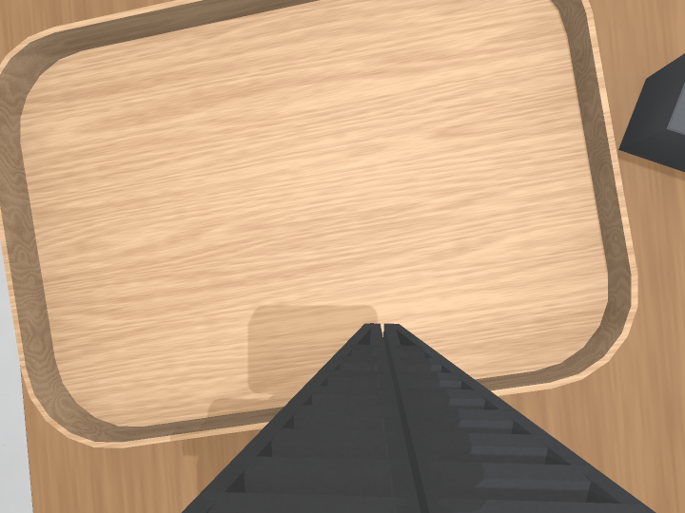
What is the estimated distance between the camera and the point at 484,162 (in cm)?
19.9

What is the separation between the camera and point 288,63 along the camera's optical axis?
0.206 m

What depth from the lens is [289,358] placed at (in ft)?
0.676

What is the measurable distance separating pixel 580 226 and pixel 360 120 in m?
0.110

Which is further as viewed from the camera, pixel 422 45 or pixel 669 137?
pixel 422 45

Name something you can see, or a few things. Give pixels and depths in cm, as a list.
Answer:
- tray [304, 203]: 20.5 cm

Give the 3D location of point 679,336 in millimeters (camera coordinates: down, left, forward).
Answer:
(36, -151, 196)

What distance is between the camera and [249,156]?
20.7 cm

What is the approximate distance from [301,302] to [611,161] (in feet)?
0.475

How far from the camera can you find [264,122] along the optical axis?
20.7 centimetres

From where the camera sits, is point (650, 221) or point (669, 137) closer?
point (669, 137)

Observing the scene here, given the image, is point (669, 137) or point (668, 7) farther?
point (668, 7)

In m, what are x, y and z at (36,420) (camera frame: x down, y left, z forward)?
(0.082, 0.153, 0.219)

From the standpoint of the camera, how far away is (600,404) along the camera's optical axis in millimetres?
198

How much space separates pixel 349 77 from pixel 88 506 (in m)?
0.245

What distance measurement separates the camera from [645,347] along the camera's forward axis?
19.7 cm

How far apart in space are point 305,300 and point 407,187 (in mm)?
71

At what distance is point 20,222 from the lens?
0.682 ft
